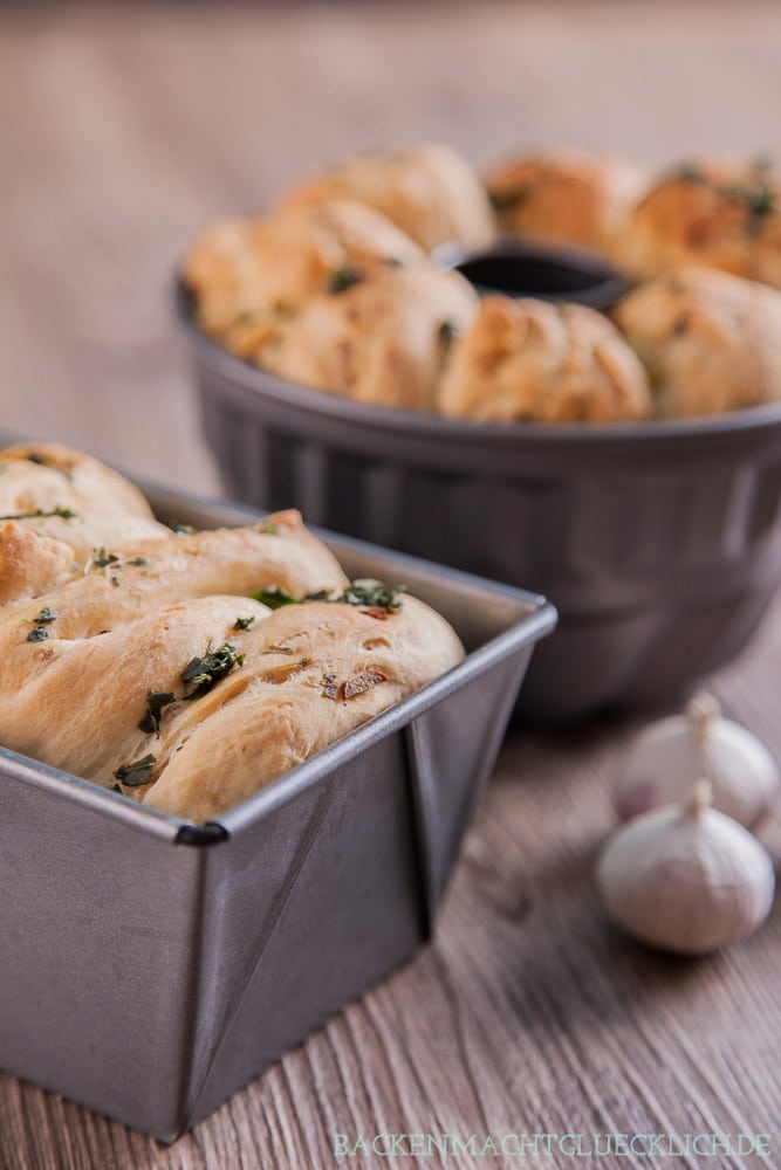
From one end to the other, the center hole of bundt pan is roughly 2.6 in.
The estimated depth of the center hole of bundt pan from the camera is 31.5 in.
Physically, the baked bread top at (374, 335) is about 2.8 in in length.
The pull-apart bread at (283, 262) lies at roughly 30.4 in from the camera.
